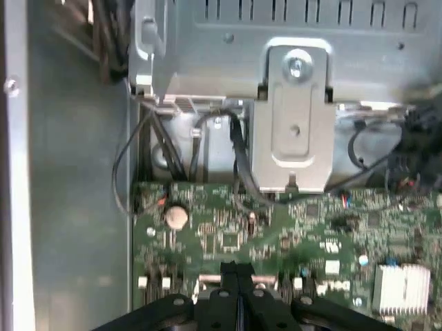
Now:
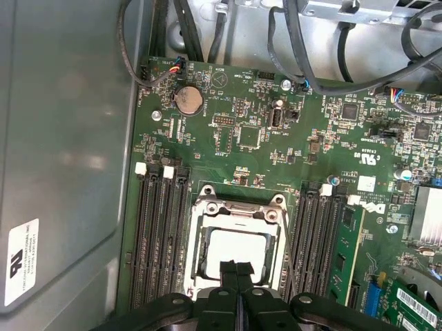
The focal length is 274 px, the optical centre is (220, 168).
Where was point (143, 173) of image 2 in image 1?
[144, 284]
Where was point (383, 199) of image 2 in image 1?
[348, 278]
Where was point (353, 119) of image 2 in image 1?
[315, 216]
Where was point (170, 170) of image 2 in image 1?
[167, 280]
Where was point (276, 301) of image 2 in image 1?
on the gripper
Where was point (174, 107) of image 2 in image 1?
[165, 224]
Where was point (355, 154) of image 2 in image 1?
[320, 244]
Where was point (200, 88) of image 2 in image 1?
[185, 205]
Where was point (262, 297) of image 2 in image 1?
on the gripper
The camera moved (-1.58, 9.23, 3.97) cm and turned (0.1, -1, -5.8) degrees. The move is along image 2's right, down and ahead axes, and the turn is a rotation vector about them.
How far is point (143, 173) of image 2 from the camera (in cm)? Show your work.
Match in image 1: (144, 284)
Lens distortion: small
Without the rotation = (144, 284) rotated by (-0.1, 1, 5.8) degrees = (138, 276)
Parallax in y = 276 − 173 = 103 px
Pixels from centre = 276 − 168 = 108 px
Depth = (focal length × move down − pixels from centre × move ahead) / parallax = (274 × 9.23 − 108 × 3.97) / 103 = (2529.02 − 428.76) / 103 = 2100.26 / 103 = 20.4 cm
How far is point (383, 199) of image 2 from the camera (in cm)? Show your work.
Match in image 1: (348, 278)
Lens distortion: small
Without the rotation = (348, 278) rotated by (-0.1, 1, 5.8) degrees = (342, 292)
Parallax in y = 292 − 199 = 93 px
Pixels from centre = 292 − 168 = 124 px
Depth = (focal length × move down − pixels from centre × move ahead) / parallax = (274 × 9.23 − 124 × 3.97) / 93 = (2529.02 − 492.28) / 93 = 2036.74 / 93 = 21.9 cm
